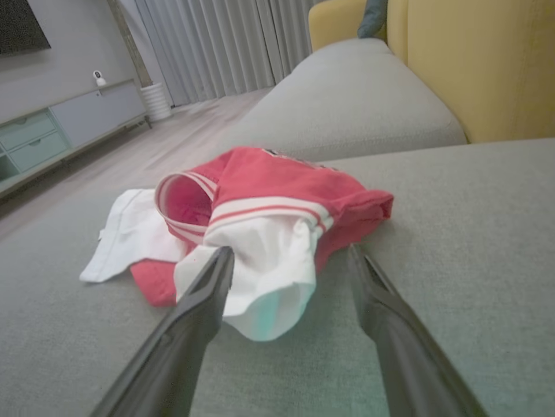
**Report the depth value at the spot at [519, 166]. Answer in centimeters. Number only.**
26.4

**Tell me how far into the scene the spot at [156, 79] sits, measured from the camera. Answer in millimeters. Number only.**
3646

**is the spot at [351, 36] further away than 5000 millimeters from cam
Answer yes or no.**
No

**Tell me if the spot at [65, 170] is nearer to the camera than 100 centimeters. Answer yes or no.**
No

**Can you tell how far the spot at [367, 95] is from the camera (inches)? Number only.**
27.3

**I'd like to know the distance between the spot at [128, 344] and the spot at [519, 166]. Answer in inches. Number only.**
14.5

